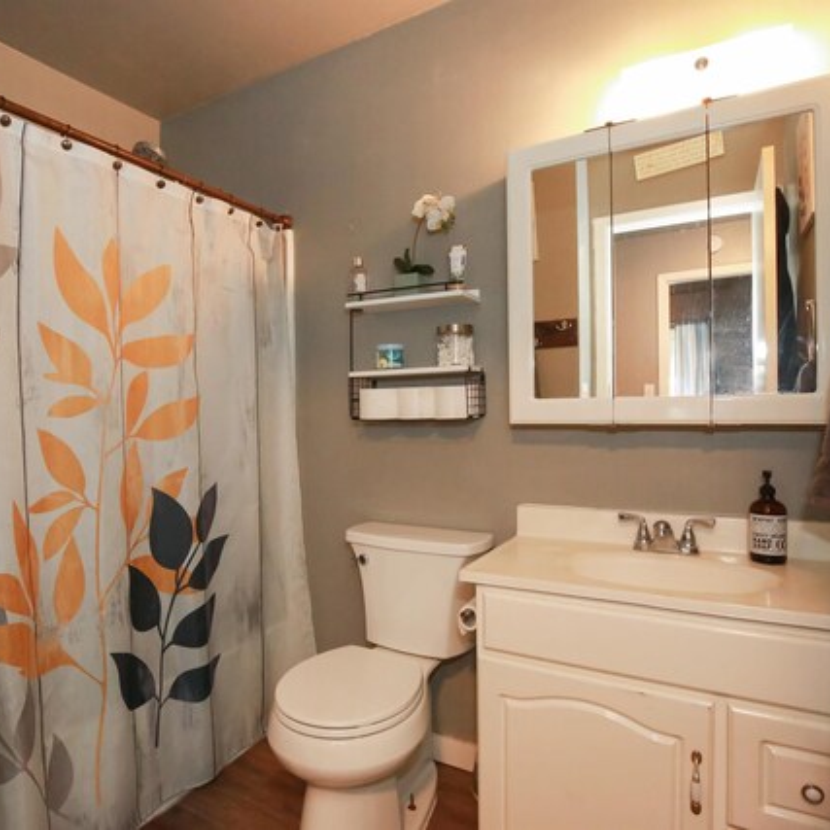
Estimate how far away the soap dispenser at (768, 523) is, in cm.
137.1
